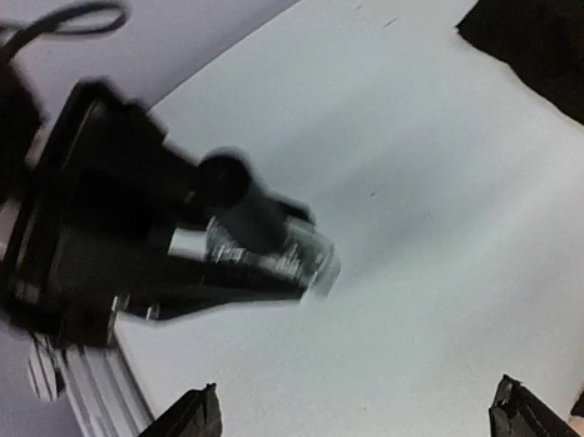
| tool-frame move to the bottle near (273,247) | 2.6 centimetres left, 1.9 centimetres up, 4.1 centimetres forward |
